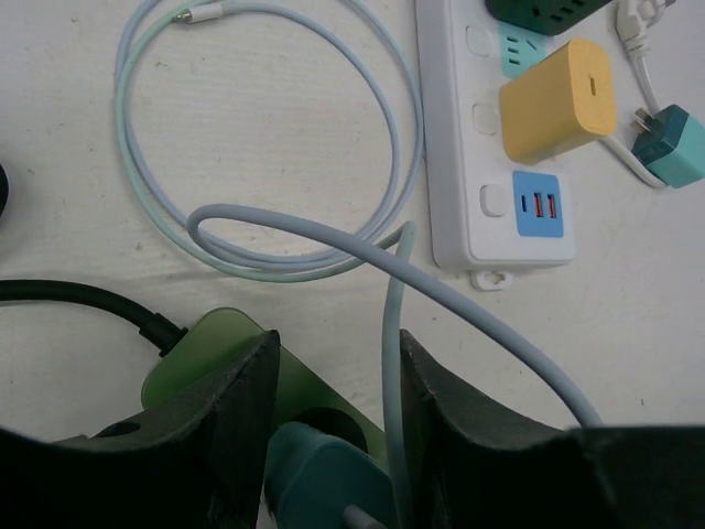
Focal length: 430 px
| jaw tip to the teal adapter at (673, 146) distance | 287 millimeters |
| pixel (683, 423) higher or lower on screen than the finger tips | lower |
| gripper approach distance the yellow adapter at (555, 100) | 97 millimeters |
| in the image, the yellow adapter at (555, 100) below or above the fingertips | above |
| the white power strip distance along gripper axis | 96 millimeters |
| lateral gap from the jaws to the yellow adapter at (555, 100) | 95 millimeters right |
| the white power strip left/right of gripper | right |
